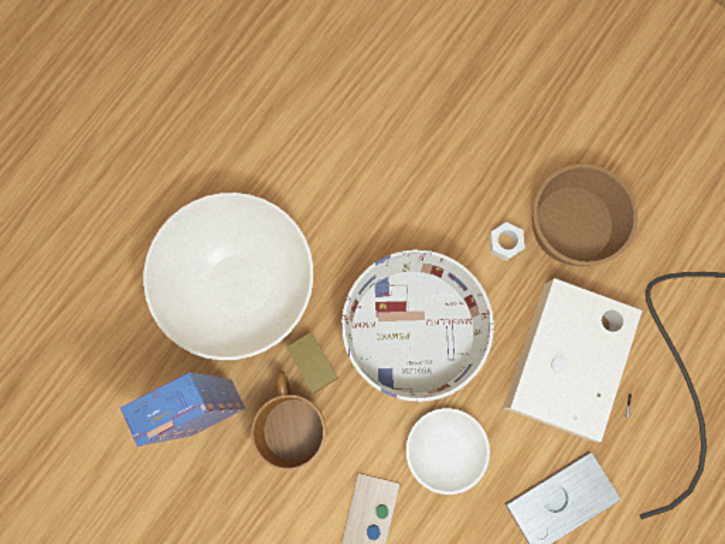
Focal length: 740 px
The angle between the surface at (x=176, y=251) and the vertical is 31 degrees.
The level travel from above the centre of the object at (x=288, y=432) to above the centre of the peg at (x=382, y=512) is 5 inches.
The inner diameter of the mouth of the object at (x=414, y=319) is 6 inches.
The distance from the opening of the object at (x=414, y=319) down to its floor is 3 inches.
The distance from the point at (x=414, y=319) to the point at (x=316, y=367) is 5 inches.
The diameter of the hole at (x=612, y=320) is 1 inch.
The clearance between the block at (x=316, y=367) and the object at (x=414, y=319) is 1 inch.
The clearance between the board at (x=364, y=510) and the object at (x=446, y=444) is 1 inch.
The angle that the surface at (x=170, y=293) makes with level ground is 57 degrees.
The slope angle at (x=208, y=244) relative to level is 41 degrees.
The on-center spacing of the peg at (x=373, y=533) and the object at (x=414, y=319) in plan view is 9 inches.
